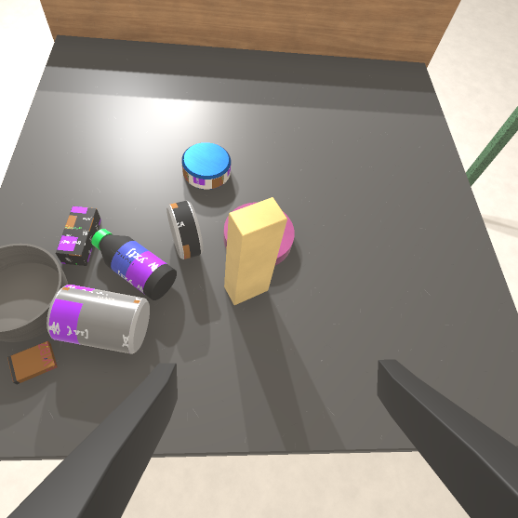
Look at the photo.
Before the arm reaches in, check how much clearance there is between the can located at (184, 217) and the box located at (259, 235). approx. 52 mm
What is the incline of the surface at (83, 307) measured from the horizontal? approx. 3 degrees
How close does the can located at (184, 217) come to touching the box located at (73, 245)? approx. 111 mm
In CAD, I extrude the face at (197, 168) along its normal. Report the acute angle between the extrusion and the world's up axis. approx. 1 degree
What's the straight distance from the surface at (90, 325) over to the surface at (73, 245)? approx. 153 mm
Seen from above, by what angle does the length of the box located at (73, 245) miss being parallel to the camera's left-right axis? approx. 87 degrees
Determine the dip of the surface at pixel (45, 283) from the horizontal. approx. 0 degrees
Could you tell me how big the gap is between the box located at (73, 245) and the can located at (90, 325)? approx. 54 mm
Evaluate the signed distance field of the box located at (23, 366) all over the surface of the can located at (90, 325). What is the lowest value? approx. 15 mm
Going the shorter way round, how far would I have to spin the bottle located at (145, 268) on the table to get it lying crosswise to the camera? approx. 36 degrees
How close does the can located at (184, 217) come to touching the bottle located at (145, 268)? approx. 21 mm
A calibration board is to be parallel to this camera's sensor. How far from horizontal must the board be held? approx. 31 degrees
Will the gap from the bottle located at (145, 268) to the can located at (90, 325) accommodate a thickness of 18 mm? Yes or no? no
